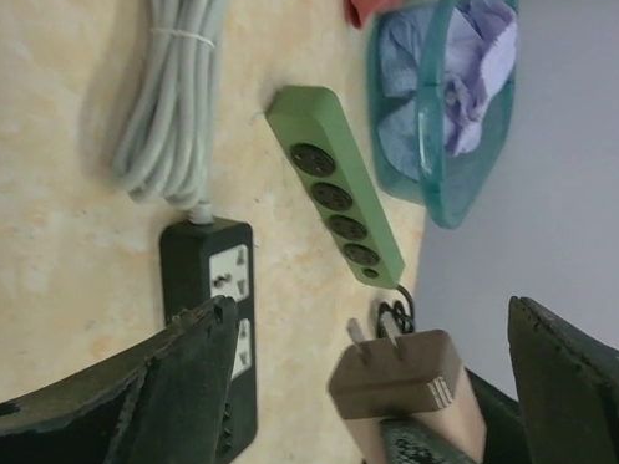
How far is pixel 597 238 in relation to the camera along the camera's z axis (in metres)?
0.705

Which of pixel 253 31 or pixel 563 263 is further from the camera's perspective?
pixel 563 263

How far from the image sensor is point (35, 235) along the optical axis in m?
0.254

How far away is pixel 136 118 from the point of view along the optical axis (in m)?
0.280

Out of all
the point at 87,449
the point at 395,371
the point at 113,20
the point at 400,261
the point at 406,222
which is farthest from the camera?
the point at 406,222

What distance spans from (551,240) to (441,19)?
415mm

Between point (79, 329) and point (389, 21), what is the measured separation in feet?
1.306

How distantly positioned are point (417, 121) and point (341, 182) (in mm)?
107

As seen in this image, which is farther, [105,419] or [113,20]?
[113,20]

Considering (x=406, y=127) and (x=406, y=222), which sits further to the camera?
(x=406, y=222)

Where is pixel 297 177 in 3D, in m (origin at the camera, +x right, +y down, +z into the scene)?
(-0.009, -0.044, 0.438)

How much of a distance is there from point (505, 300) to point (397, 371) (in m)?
0.646

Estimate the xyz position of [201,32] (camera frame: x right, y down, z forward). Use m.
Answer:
(-0.052, -0.098, 0.272)

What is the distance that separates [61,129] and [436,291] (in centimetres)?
64.4

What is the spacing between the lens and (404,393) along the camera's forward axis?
0.539ft

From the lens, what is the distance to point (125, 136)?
281 mm

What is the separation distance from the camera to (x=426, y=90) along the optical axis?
0.462 m

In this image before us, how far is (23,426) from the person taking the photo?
0.066m

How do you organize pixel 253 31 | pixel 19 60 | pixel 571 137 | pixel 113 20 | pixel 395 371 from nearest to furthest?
pixel 395 371 → pixel 19 60 → pixel 113 20 → pixel 253 31 → pixel 571 137

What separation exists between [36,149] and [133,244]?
73 millimetres

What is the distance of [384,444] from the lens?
0.168 metres

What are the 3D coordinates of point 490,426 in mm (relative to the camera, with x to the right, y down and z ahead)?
(67, 72, 193)

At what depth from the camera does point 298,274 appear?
462 millimetres
